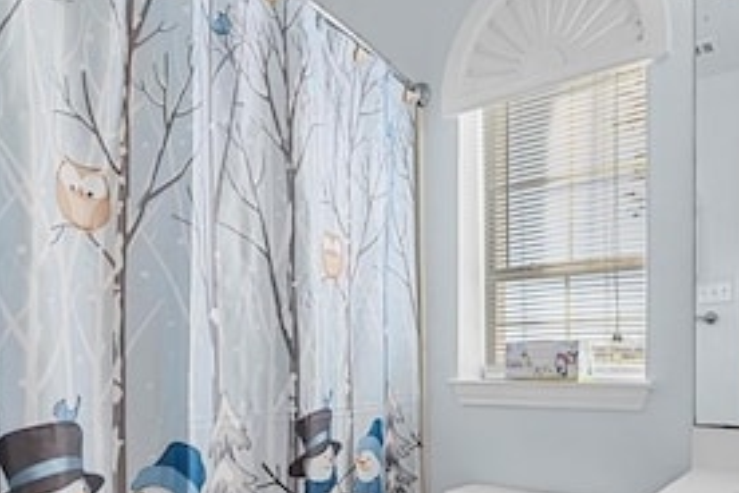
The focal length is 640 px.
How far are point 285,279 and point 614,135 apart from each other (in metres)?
0.96

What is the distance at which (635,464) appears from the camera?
4.78ft

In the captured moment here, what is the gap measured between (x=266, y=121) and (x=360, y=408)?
2.49 ft

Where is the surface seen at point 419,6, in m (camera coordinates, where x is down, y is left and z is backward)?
(-0.72, -0.18, -2.15)

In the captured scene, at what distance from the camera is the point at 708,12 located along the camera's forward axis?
5.01 ft

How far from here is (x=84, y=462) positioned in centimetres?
111

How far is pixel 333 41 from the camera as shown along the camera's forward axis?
70.9 inches

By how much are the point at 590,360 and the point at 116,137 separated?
48.6 inches

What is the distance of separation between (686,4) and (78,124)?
4.46ft

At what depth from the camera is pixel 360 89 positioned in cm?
187

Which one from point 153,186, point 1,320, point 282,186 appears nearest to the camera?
point 1,320

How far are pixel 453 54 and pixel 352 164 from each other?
497 mm

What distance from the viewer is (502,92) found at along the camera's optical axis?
1.88m

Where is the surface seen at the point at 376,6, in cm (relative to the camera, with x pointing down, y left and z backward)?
(-75, -5, -228)

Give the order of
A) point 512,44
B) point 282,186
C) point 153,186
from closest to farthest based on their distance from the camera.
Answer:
point 153,186
point 282,186
point 512,44

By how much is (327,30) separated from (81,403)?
1.11m

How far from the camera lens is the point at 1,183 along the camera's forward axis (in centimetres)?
112

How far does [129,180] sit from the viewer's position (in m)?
1.29

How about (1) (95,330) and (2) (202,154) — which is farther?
(2) (202,154)

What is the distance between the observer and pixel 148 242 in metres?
1.29

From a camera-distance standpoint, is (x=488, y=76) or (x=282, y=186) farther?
(x=488, y=76)

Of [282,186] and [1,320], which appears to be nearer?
[1,320]

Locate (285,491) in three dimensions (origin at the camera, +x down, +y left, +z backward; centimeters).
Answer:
(60, 20, -150)
